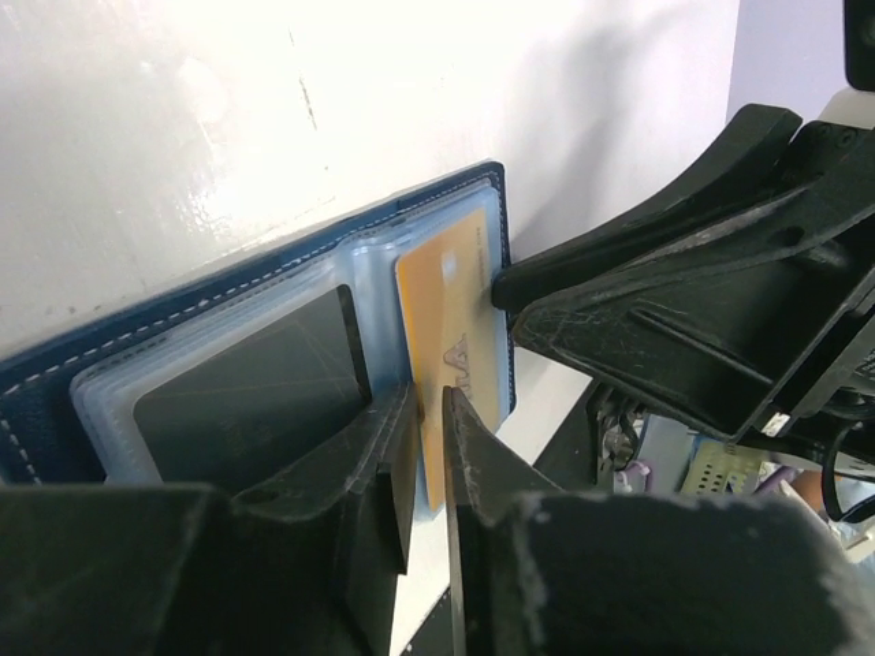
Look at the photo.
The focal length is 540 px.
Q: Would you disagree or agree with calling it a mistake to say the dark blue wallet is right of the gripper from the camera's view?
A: agree
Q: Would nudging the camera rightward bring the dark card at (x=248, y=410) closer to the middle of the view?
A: no
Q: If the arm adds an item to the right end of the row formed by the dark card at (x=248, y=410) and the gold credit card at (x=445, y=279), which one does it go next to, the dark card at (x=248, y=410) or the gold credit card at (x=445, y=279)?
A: the gold credit card
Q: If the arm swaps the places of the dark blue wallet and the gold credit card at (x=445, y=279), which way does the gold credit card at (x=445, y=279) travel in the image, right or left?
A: left
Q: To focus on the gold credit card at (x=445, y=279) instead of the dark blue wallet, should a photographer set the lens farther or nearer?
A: farther
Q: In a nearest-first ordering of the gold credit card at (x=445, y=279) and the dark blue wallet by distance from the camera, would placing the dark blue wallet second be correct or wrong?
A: wrong
